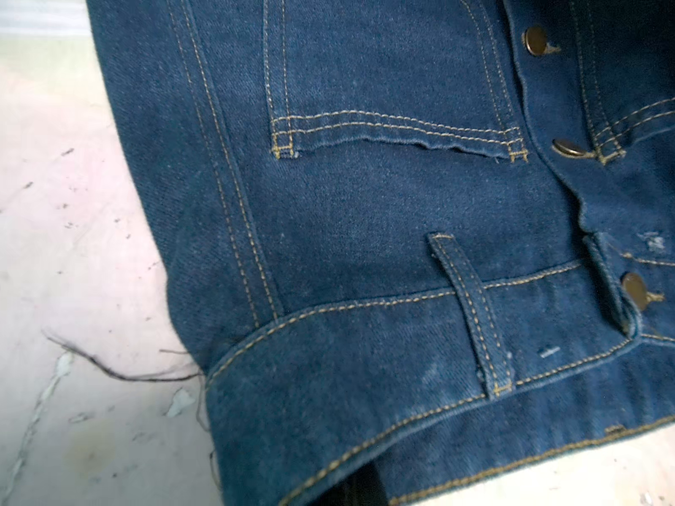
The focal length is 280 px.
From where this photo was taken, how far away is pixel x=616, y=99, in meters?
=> Looks like 0.161 meters.
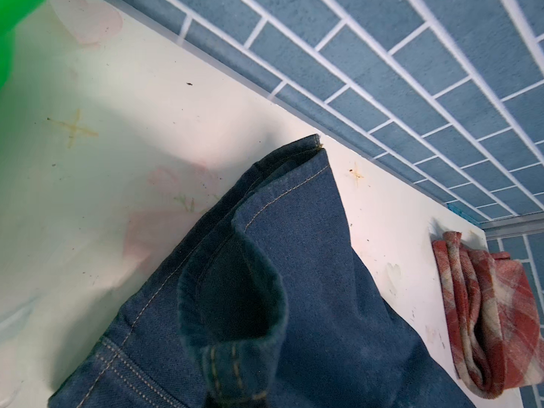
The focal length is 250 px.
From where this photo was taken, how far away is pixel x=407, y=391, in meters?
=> Looks like 0.255 meters.
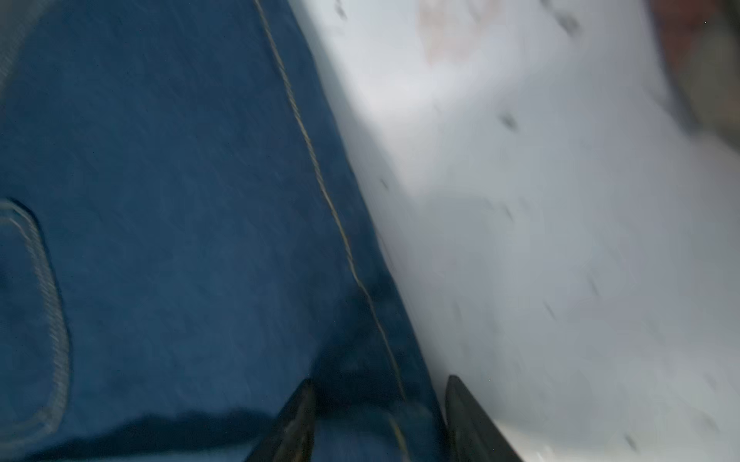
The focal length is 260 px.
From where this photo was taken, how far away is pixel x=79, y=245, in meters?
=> Looks like 0.103 meters.
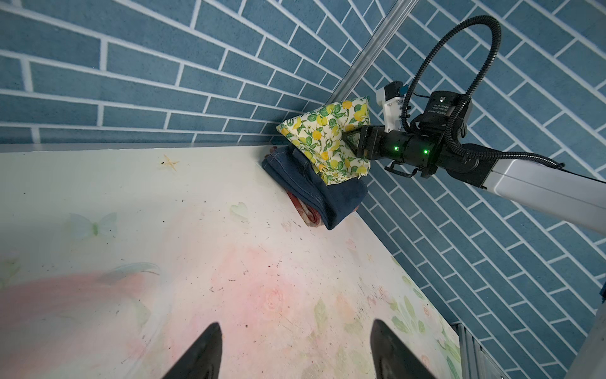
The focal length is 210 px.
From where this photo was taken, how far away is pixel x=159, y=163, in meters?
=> Looks like 0.344 meters.
